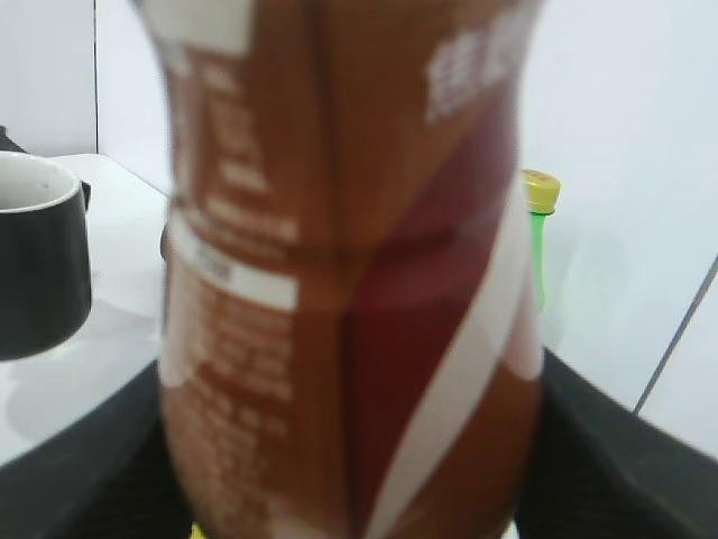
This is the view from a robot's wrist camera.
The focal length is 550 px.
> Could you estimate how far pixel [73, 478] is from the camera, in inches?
Around 2.6 in.
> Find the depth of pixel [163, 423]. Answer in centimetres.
Estimated at 8.4 cm.
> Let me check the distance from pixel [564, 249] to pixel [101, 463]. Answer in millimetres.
Straight line: 461 mm.
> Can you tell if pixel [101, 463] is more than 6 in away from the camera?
No
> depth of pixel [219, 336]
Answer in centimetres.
It's roughly 6.4 cm from the lens.
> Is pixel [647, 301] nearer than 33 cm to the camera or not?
No
